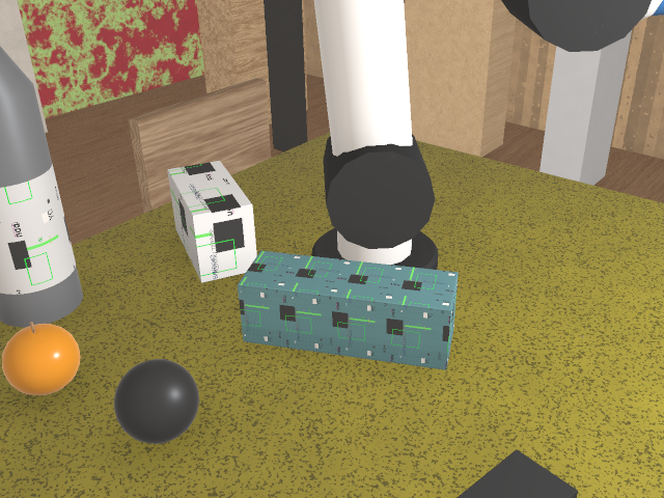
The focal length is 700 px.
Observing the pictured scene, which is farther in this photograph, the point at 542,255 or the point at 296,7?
the point at 296,7

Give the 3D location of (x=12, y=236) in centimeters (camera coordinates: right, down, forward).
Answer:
(-30.3, -1.2, 66.6)

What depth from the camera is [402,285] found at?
2.115 ft

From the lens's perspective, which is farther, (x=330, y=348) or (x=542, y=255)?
(x=542, y=255)

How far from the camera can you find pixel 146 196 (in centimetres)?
182.3

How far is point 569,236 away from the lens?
859 mm

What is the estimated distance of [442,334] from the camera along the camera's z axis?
0.624 metres

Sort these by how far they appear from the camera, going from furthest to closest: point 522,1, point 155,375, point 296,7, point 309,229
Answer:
1. point 296,7
2. point 309,229
3. point 522,1
4. point 155,375

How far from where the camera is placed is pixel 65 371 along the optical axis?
1.992ft

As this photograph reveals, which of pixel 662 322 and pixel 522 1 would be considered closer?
pixel 522 1

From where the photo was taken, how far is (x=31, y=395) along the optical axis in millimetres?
624

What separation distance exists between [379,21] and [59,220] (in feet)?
1.206

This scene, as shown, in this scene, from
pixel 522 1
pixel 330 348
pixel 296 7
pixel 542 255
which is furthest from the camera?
pixel 296 7

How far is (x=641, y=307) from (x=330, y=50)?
0.410 metres

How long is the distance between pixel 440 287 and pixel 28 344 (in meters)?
0.363

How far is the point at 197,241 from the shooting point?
2.482 ft

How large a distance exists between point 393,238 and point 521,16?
9.31 inches

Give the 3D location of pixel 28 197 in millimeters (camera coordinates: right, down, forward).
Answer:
(-285, -48, 659)

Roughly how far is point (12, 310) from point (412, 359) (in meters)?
0.403

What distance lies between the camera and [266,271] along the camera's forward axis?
672 mm

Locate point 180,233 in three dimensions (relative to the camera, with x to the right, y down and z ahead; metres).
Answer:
(-0.188, -0.019, 0.867)

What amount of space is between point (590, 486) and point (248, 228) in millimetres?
429

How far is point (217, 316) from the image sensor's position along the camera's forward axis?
725 millimetres
